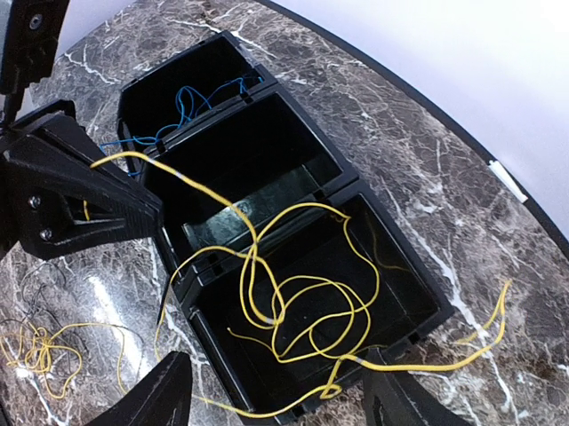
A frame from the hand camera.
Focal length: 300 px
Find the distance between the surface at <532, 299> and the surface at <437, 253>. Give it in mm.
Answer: 128
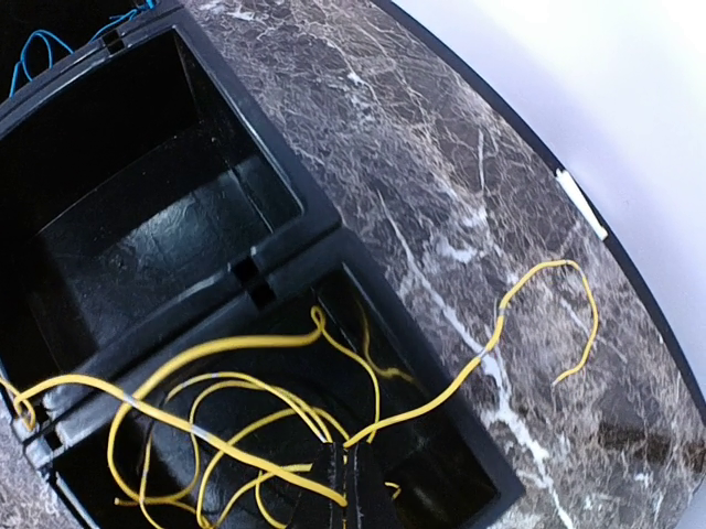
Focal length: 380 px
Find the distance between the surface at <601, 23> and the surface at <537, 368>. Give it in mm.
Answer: 216
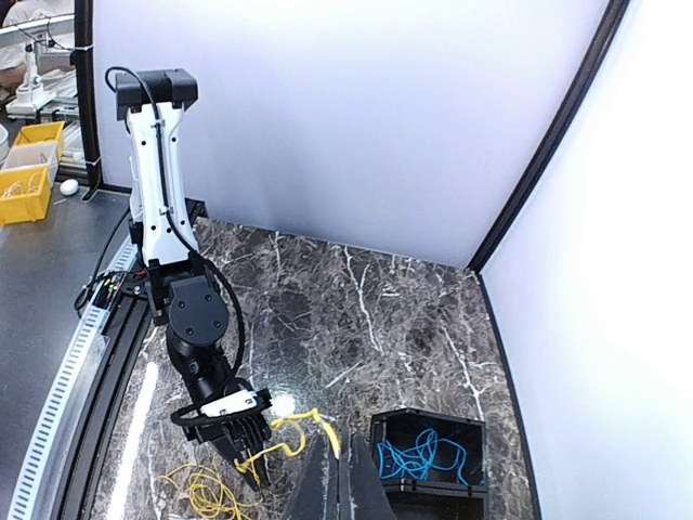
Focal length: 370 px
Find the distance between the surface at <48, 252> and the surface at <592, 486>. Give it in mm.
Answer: 1102
